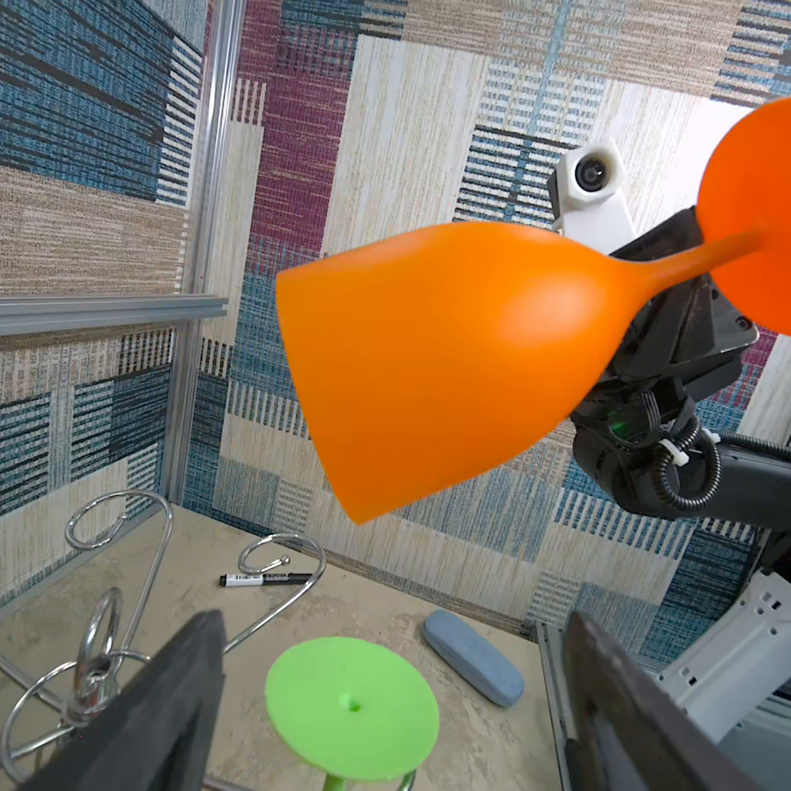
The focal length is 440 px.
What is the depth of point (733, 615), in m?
0.44
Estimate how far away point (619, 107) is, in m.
0.60
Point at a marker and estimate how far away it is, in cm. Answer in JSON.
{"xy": [232, 581], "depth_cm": 68.0}
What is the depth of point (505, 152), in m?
0.64
